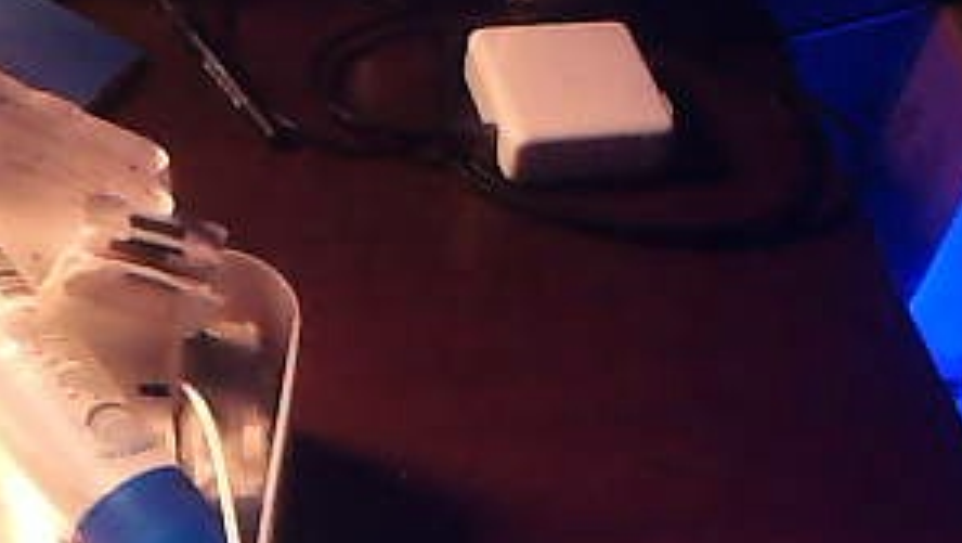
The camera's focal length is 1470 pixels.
Give your best guess for how wide the white charger at (570, 102) is. Measure in inches. Round it. Digits only.
3
